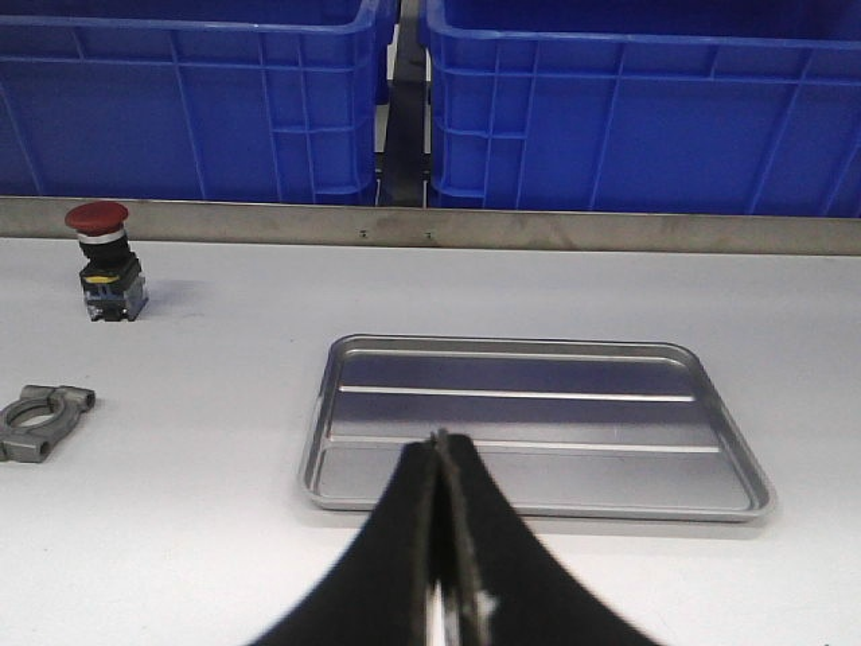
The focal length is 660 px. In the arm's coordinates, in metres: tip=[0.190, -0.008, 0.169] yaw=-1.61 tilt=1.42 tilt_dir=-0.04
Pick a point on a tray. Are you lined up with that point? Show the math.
Tray: pixel (538, 478)
Going straight down, the gripper lands: below the image
Offset right in the image ≈ 0.051 m
Offset up in the image ≈ 0.171 m
Image right, in the arm's axes = (cos(yaw), sin(yaw)) = (cos(-1.61), sin(-1.61)) = (-0.039, -0.999)
Image up, in the arm's axes = (-sin(yaw), cos(yaw)) = (0.999, -0.039)
Move = offset right · image right + offset up · image up = 0.051 · (-0.039, -0.999) + 0.171 · (0.999, -0.039) = (0.169, -0.058) m
New position = tip + move = (0.190, -0.008) + (0.169, -0.058) = (0.359, -0.066) m
Distance to move = √(0.169² + (-0.058)²) = 0.179 m
Lined up (within 0.02 m)? 0.179 ≥ 0.02, so no
